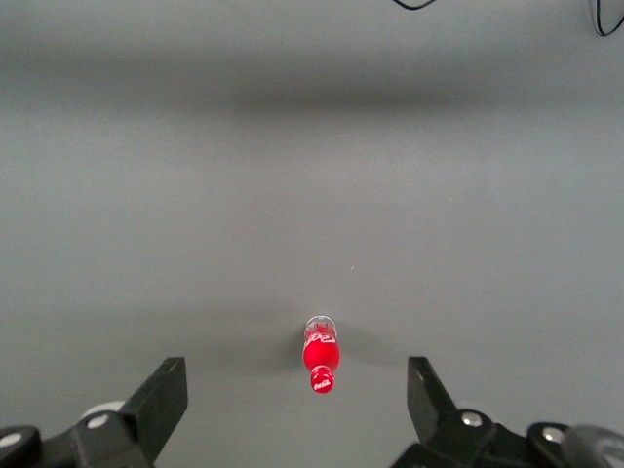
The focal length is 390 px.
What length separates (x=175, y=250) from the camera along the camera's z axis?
628mm

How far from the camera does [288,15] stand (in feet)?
1.95

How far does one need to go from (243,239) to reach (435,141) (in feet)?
1.13

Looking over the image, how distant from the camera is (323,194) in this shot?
62.3cm

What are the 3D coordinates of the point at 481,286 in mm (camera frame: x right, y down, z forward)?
(266, 90, 633)

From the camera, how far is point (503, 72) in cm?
60.3

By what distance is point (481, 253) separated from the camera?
62.7 centimetres

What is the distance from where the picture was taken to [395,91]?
0.61 metres

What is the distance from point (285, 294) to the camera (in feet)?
2.08

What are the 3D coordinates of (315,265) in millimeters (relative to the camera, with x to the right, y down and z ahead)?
(-4, 56, 632)

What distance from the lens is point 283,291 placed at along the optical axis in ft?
2.08

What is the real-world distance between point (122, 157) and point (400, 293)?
1.628 ft

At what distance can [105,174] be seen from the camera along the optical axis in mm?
618

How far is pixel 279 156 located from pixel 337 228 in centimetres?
14.9

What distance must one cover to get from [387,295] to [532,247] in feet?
0.80

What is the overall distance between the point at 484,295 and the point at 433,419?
1.907 ft

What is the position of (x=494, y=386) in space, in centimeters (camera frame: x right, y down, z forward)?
(29.7, 26.1, 65.4)

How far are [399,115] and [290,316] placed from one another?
36.8cm
